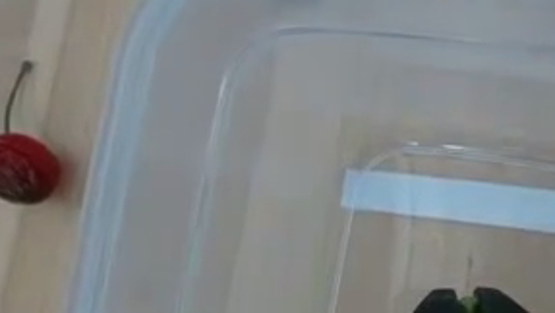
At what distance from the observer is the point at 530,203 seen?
16.9 centimetres

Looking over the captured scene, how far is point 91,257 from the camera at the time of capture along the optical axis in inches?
8.02

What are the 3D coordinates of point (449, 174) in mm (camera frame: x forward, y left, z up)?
(179, -50, -5)

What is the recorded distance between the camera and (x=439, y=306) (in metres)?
0.092

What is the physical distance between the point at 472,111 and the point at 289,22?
64mm

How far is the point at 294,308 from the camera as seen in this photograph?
191mm

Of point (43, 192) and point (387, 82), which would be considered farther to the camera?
point (43, 192)

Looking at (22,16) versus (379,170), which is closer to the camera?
(379,170)

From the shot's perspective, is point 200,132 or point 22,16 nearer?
point 200,132

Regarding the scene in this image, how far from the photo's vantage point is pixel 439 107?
0.184 metres

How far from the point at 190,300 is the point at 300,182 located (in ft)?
0.169

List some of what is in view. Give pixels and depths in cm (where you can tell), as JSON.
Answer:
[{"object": "cherry", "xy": [18, 165], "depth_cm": 21.6}, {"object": "clear tupperware", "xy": [248, 87]}]

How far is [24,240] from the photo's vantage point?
23.1 cm

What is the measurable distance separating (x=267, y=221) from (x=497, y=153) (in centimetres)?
7.4

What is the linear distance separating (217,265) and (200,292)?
0.034 feet

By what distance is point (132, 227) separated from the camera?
0.207 meters

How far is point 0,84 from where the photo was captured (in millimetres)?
245

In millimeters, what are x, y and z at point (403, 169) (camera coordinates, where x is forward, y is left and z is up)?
(185, -38, -4)
